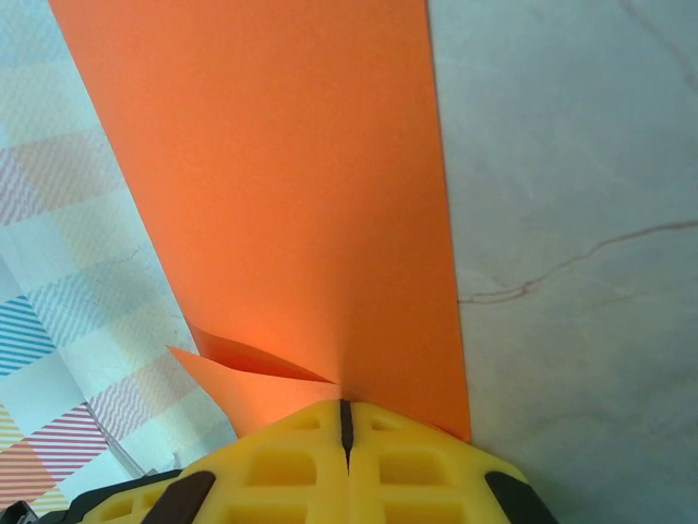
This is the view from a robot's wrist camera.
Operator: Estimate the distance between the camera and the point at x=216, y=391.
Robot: approx. 15.1 cm
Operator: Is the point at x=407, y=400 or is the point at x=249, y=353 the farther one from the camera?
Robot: the point at x=249, y=353
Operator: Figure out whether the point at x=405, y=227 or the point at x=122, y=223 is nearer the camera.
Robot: the point at x=405, y=227
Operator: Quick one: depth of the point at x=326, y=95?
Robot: approx. 6.0 cm
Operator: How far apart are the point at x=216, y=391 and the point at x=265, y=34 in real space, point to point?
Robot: approx. 12.3 cm
